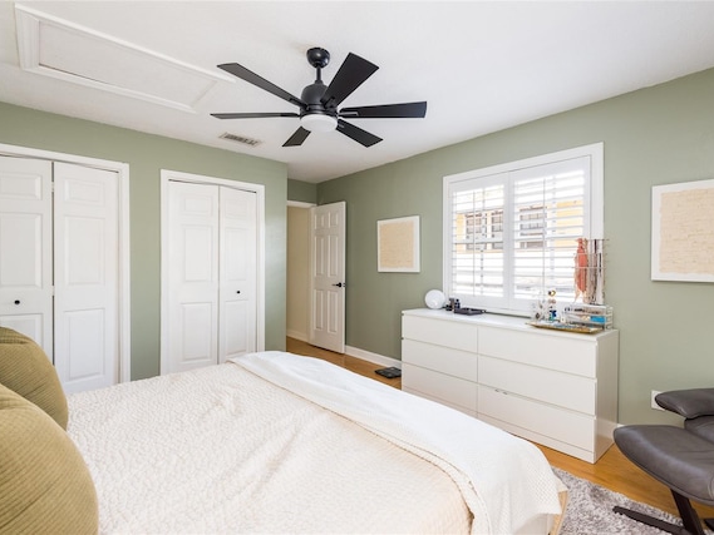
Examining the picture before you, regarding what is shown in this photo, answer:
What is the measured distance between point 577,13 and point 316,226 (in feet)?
13.5

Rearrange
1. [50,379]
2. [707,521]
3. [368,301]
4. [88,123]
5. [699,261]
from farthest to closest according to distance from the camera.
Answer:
[368,301], [88,123], [699,261], [707,521], [50,379]

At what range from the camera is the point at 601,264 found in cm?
262

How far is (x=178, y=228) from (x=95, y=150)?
3.07 feet

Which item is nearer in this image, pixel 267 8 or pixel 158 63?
pixel 267 8

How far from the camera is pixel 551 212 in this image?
9.65 feet

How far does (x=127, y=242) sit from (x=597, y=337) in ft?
12.9

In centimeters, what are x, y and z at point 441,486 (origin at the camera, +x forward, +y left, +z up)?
(107, -25, -66)

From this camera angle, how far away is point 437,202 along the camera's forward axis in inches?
152

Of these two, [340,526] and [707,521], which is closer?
[340,526]

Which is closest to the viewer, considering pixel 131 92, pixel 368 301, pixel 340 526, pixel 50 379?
pixel 340 526

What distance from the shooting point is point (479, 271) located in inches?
137

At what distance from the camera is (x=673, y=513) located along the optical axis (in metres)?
1.80

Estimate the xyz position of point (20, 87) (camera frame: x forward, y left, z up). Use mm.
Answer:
(2644, 2400, 1293)

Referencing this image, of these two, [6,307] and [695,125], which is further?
[6,307]

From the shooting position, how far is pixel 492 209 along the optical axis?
3364mm

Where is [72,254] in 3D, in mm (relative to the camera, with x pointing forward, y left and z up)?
(3191, 2462, 109)

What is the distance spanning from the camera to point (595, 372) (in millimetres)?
2288

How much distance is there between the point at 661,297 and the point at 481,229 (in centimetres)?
149

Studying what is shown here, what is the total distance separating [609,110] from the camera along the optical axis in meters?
2.64

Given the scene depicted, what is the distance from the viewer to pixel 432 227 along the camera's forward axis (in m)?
3.92

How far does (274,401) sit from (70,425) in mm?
803

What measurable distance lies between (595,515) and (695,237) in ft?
5.85
